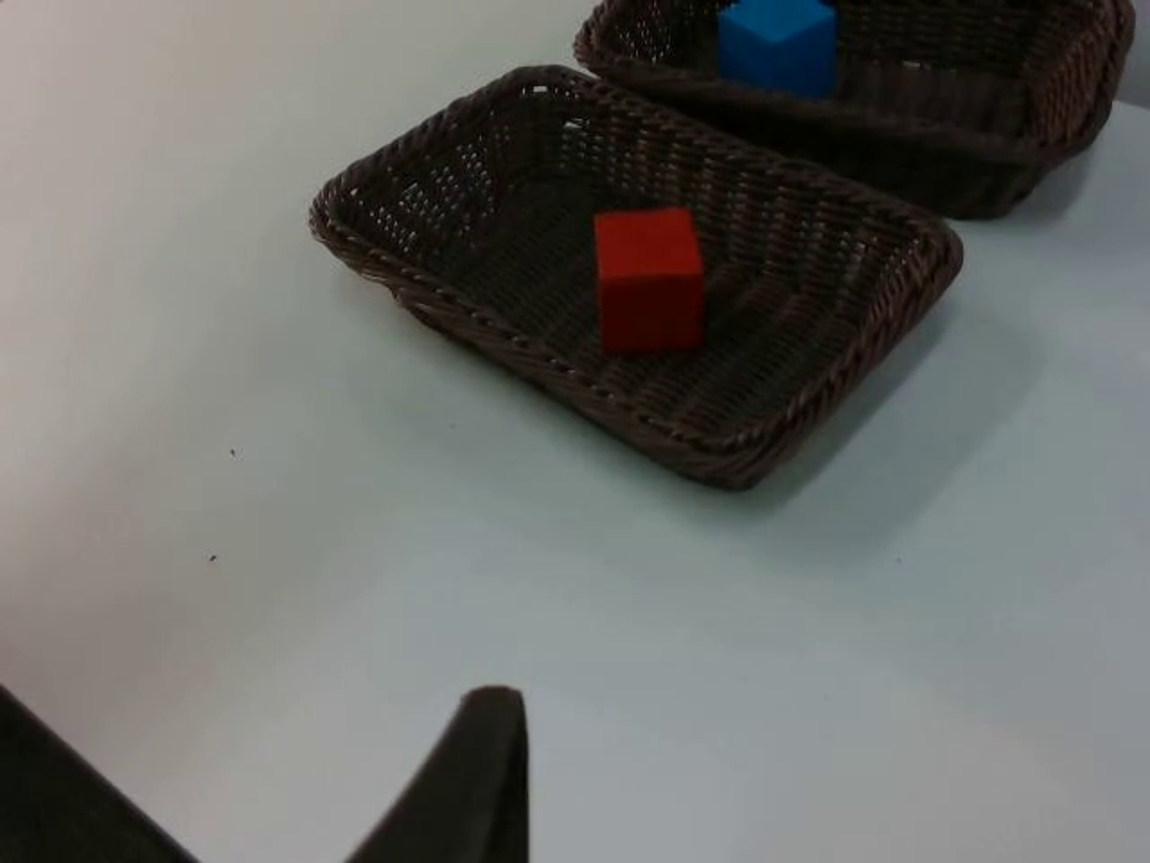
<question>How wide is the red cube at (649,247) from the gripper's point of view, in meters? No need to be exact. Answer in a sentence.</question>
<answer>The breadth of the red cube at (649,247) is about 0.05 meters.</answer>
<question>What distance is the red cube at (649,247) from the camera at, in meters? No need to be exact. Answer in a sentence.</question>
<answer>The red cube at (649,247) has a depth from the camera of 0.52 meters.</answer>
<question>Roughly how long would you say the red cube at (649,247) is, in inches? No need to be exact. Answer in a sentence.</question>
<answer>In the real world, the longest dimension of the red cube at (649,247) is about 3 inches.</answer>
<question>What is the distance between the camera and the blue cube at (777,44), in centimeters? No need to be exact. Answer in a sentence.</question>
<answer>The blue cube at (777,44) is at a depth of 63 centimeters.</answer>
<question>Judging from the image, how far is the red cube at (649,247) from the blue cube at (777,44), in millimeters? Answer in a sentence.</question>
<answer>The red cube at (649,247) and the blue cube at (777,44) sit about 190 millimeters from each other.</answer>
